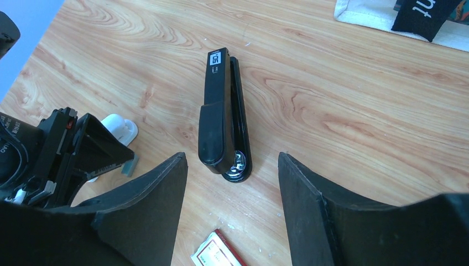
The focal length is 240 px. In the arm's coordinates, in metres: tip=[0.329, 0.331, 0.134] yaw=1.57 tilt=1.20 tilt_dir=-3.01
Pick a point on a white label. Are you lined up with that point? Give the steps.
White label: pixel (215, 57)
Spot straight below the gripper: (264, 179)
Gap right in the picture ≈ -0.040 m
Gap up in the picture ≈ 0.132 m
Picture right, in the arm's axes = (cos(yaw), sin(yaw)) = (cos(1.57), sin(1.57)) = (0.001, 1.000)
Picture up, in the arm's axes = (-sin(yaw), cos(yaw)) = (-1.000, 0.001)
Move = gap right * picture right + gap up * picture up = -0.040 * (0.001, 1.000) + 0.132 * (-1.000, 0.001) = (-0.132, -0.040) m
Target = tip + move = (0.329, 0.331) + (-0.132, -0.040) = (0.197, 0.291) m
Distance to move = sqrt((-0.132)^2 + (-0.040)^2) = 0.138 m
Lined up (within 0.02 m)? 0.138 >= 0.02, so no
